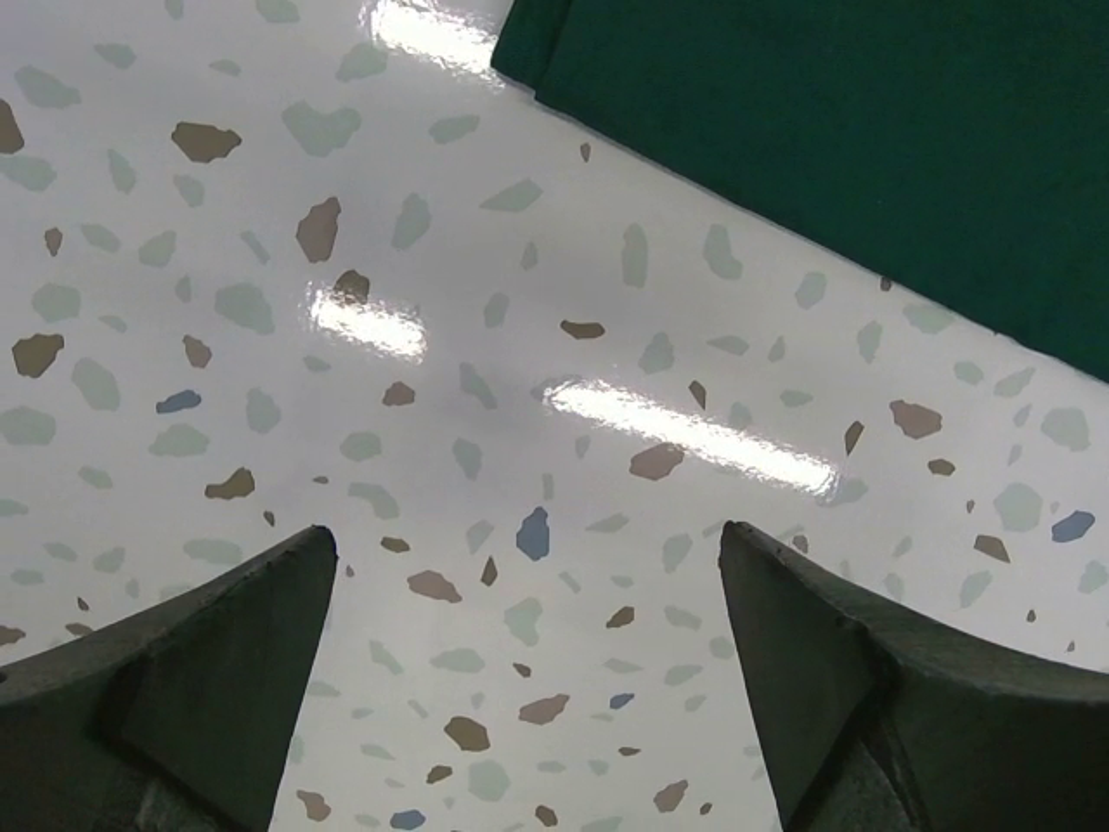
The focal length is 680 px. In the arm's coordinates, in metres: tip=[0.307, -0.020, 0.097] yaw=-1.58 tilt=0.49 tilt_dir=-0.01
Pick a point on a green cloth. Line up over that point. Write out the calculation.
Green cloth: at (926, 137)
Where the gripper would land: (538, 406)
Gap right in the image ≈ 0.115 m
Gap up in the image ≈ 0.086 m
Image right, in the arm's axes = (cos(yaw), sin(yaw)) = (cos(-1.58), sin(-1.58)) = (-0.009, -1.000)
Image up, in the arm's axes = (-sin(yaw), cos(yaw)) = (1.000, -0.009)
Move = gap right · image right + gap up · image up = 0.115 · (-0.009, -1.000) + 0.086 · (1.000, -0.009) = (0.085, -0.116) m
New position = tip + move = (0.307, -0.020) + (0.085, -0.116) = (0.392, -0.136) m
Length of the move = √(0.085² + (-0.116)²) = 0.144 m
Lined up before moving (within 0.02 m)? 0.144 ≥ 0.02, so no
